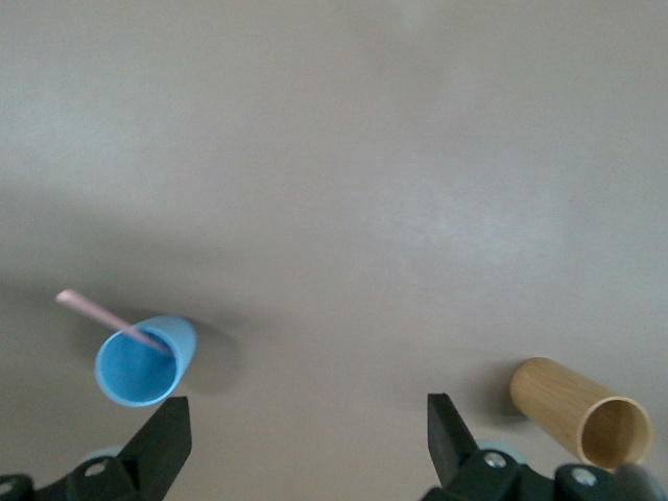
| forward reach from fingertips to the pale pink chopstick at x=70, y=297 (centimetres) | 17.6 |
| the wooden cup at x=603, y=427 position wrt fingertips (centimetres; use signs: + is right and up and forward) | 31.3, -16.9, 26.4 |
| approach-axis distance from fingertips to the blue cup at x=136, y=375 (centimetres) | 25.3 |
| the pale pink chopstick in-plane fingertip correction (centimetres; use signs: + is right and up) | -21.1, 0.1 |
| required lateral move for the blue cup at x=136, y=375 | left |
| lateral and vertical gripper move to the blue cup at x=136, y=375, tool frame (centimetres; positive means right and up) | -19.9, -10.0 |
